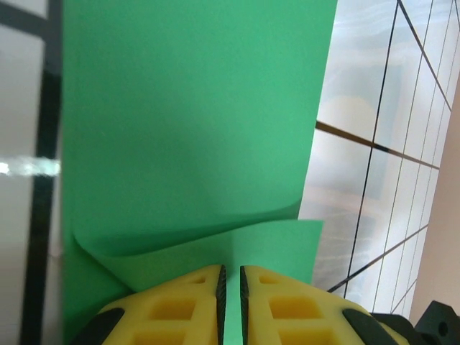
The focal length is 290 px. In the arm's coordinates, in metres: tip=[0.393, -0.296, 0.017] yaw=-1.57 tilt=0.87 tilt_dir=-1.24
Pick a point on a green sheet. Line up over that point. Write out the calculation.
Green sheet: pixel (192, 96)
Spot straight below the gripper: (223, 272)
Offset right in the picture ~ -0.010 m
Offset up in the picture ~ 0.057 m
Picture right, in the arm's axes = (cos(yaw), sin(yaw)) = (cos(-1.57), sin(-1.57)) = (0.001, -1.000)
Picture up, in the arm's axes = (-sin(yaw), cos(yaw)) = (1.000, 0.001)
Move = offset right * picture right + offset up * picture up = -0.010 * (0.001, -1.000) + 0.057 * (1.000, 0.001) = (0.057, 0.010) m
Goal = tip + move = (0.393, -0.296) + (0.057, 0.010) = (0.450, -0.286) m
Distance to move = sqrt(0.057**2 + 0.010**2) = 0.058 m
Lined up to begin with (within 0.02 m)? 0.058 >= 0.02, so no
